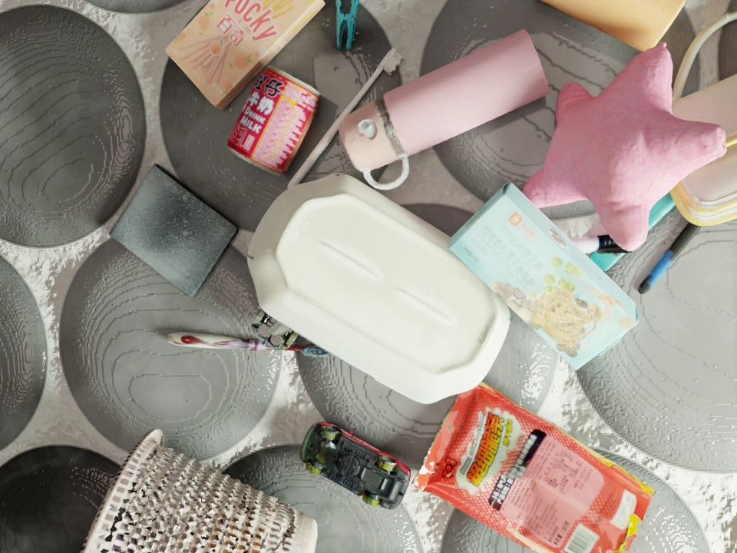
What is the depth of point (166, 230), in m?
0.756
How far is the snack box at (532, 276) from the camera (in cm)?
65.7
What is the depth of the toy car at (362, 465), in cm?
72.5
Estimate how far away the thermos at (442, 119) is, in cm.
67.8
